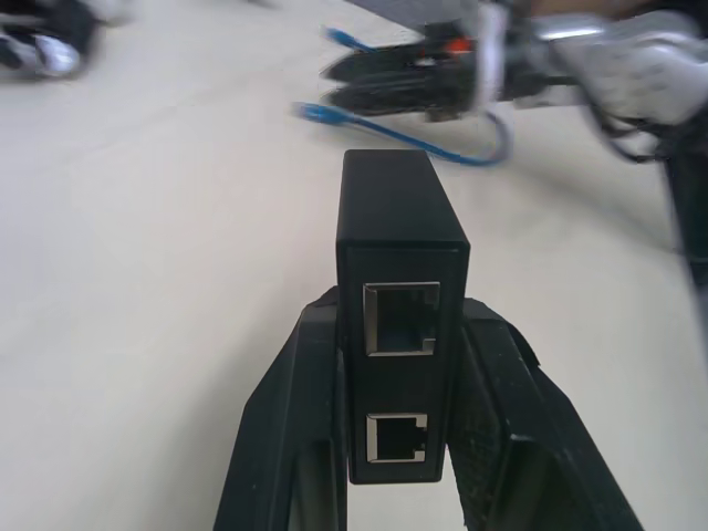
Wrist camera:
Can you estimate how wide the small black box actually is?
0.8 inches

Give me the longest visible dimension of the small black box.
2.9 inches

